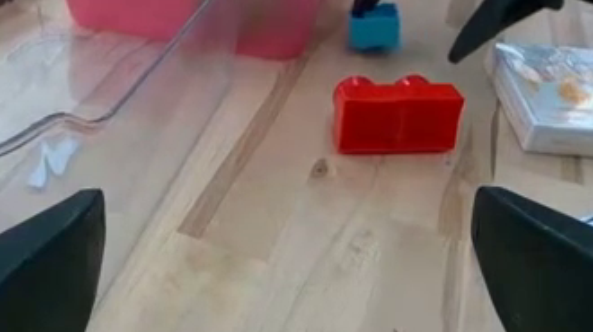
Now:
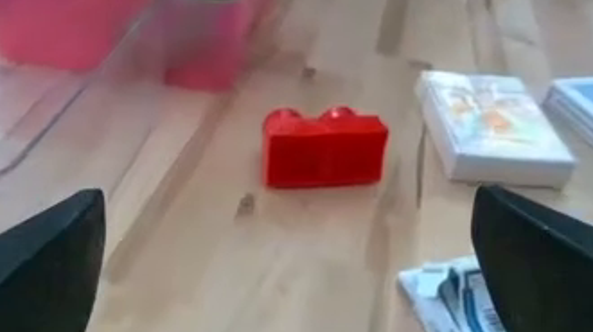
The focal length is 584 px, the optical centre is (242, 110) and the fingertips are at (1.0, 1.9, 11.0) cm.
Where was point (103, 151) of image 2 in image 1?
[179, 115]
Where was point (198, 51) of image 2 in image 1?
[270, 19]
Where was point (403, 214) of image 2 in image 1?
[476, 182]
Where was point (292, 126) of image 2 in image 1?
[365, 93]
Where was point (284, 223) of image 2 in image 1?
[358, 187]
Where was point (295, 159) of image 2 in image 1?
[368, 125]
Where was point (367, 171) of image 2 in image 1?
[441, 139]
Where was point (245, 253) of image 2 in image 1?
[319, 215]
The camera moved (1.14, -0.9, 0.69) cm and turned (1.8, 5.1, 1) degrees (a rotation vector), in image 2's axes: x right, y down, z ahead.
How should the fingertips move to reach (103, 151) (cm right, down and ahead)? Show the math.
In image 1: (179, 115)
Lens distortion: small
Without the rotation = (179, 115) rotated by (-1.8, -5.1, -1) degrees = (126, 135)
Disparity in x = 126 − 103 = 23 px
Pixels from centre = 126 − 242 = -116 px
Depth = (focal length × move right − pixels from centre × move ahead) ÷ disparity = (584 × 1.14 − (-116) × 0.69) ÷ 23 = (665.76 − (-80.04)) ÷ 23 = 745.8 ÷ 23 = 32.4 cm
Right of the camera = (x − centre x) × depth ÷ focal length = (103 − 242) × 32.4 ÷ 584 = -7.7 cm
Down from the camera = (y − centre y) × depth ÷ focal length = (151 − 110) × 32.4 ÷ 584 = 2.3 cm
Offset = (right, down, depth) − fingertips = (-7.7, 2.3, 32.4) − (1.0, 1.9, 11.0) = (-8.7, 0.4, 21.4) cm
Would closing now pinch that exact spot? no
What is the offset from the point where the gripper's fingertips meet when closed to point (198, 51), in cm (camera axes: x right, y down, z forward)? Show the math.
In image 1: (270, 19)
Lens distortion: small
Without the rotation = (270, 19) rotated by (-1.8, -5.1, -1) degrees = (217, 38)
Disparity in x = 217 − 198 = 19 px
Pixels from centre = 217 − 242 = -25 px
Depth = (focal length × move right − pixels from centre × move ahead) ÷ disparity = (584 × 1.14 − (-25) × 0.69) ÷ 19 = (665.76 − (-17.25)) ÷ 19 = 683.01 ÷ 19 = 35.9 cm
Right of the camera = (x − centre x) × depth ÷ focal length = (198 − 242) × 35.9 ÷ 584 = -2.7 cm
Down from the camera = (y − centre y) × depth ÷ focal length = (51 − 110) × 35.9 ÷ 584 = -3.6 cm
Offset = (right, down, depth) − fingertips = (-2.7, -3.6, 35.9) − (1.0, 1.9, 11.0) = (-3.7, -5.5, 24.9) cm
Would closing now pinch that exact spot? no
